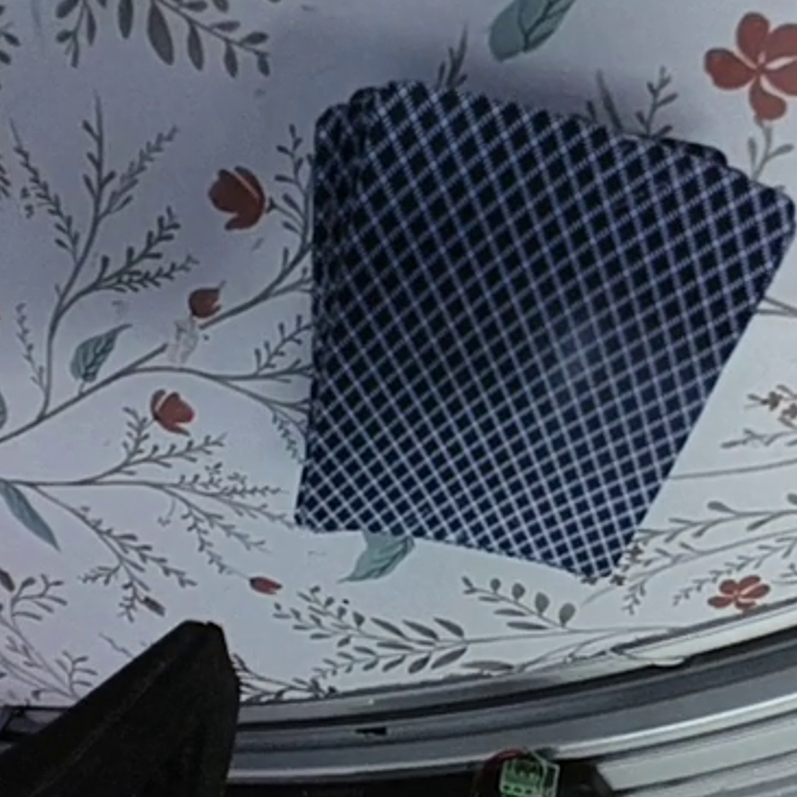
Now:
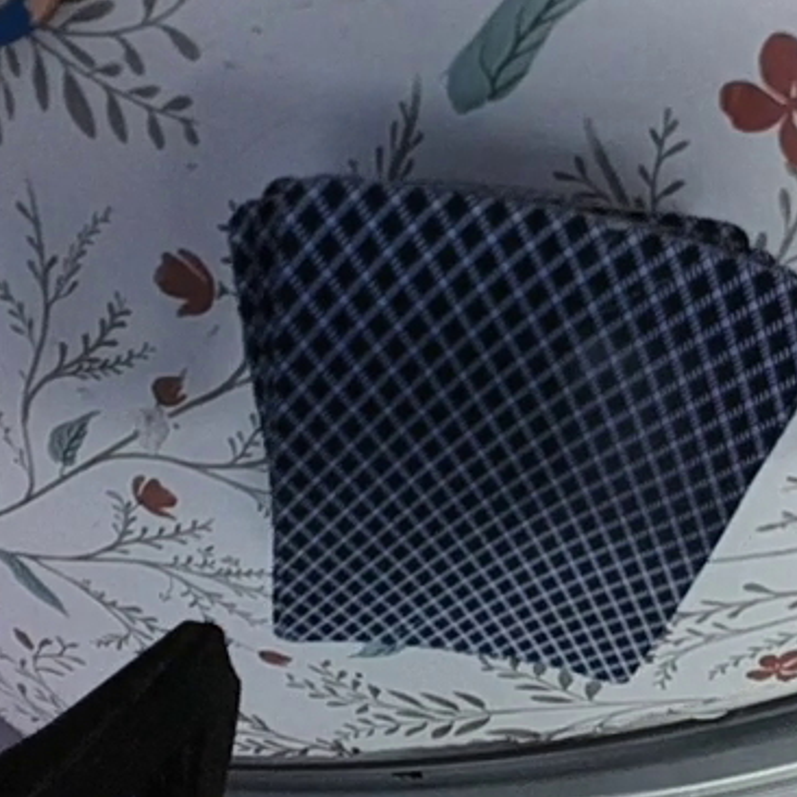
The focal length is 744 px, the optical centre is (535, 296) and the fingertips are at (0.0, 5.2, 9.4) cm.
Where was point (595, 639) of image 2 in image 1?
[584, 528]
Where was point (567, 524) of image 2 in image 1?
[569, 405]
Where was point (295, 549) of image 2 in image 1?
[331, 424]
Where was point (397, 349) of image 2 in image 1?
[448, 231]
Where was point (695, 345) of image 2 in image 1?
[685, 238]
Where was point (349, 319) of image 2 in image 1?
[414, 201]
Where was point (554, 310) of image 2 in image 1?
[576, 205]
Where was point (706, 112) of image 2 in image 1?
[693, 71]
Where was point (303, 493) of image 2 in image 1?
[349, 363]
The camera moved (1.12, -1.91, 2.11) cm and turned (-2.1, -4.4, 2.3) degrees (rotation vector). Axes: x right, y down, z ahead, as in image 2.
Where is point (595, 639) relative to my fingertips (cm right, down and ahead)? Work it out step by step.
Same point in image 1: (584, 528)
Lens distortion: too large to triangulate
Estimated depth ~ 11.1 cm
Right of the camera ~ 1.0 cm
Down from the camera ~ 5.5 cm
From the fingertips = (right, down, depth) - fingertips = (1.0, 5.5, 11.1) - (0.0, 5.2, 9.4) = (1.0, 0.3, 1.7) cm
Between the fingers? maybe
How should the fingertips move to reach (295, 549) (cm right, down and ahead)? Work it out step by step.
Same point in image 1: (331, 424)
Lens distortion: too large to triangulate
Estimated depth ~ 10.0 cm
Right of the camera ~ -3.5 cm
Down from the camera ~ 3.7 cm
From the fingertips = (right, down, depth) - fingertips = (-3.5, 3.7, 10.0) - (0.0, 5.2, 9.4) = (-3.5, -1.5, 0.6) cm
Between the fingers? maybe
